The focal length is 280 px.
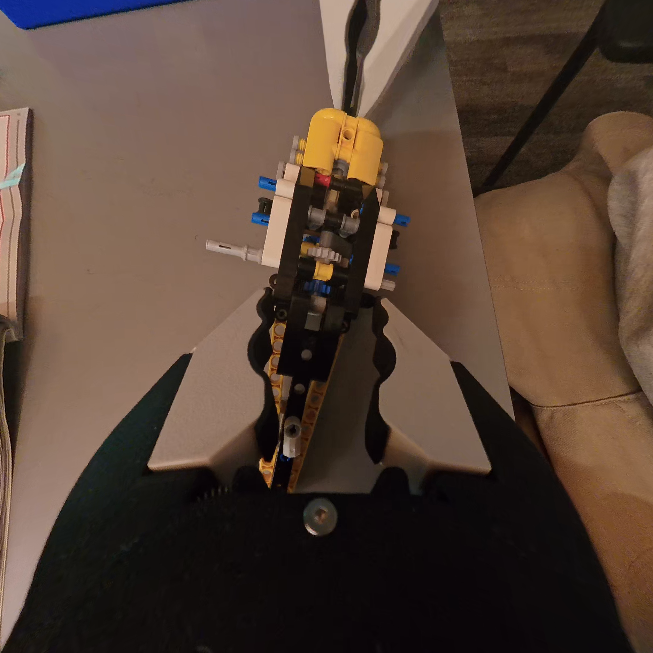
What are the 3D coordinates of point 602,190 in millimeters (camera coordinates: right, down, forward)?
(227, -112, 231)

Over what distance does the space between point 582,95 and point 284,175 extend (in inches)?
63.13

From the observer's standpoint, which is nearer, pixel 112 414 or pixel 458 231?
pixel 112 414

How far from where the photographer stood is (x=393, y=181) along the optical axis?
0.203 meters

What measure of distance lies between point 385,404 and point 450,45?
5.536 feet

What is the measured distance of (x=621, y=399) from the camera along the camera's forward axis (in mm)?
178

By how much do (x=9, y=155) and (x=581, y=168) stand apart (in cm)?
48.0

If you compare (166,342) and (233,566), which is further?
(166,342)

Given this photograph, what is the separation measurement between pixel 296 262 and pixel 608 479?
0.752ft

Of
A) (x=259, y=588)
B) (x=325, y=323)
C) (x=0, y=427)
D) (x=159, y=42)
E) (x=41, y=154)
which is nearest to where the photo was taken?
(x=259, y=588)

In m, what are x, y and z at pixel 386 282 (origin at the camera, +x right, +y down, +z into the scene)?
(0.029, -0.022, 0.137)

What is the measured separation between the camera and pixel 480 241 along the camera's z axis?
0.190 meters

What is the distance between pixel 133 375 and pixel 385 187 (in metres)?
0.211

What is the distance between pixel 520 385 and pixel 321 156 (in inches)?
8.07

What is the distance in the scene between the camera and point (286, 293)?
5.00 inches

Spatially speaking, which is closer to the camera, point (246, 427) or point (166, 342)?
point (246, 427)

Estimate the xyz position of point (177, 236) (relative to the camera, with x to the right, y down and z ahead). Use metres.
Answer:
(-0.105, -0.064, 0.197)

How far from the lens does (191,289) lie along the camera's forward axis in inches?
7.40

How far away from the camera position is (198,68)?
9.18 inches

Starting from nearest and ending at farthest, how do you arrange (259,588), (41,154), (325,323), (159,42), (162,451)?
(259,588), (162,451), (325,323), (41,154), (159,42)

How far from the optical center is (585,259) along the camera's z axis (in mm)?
213

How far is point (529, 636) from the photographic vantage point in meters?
0.039

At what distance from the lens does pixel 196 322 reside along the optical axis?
0.182m
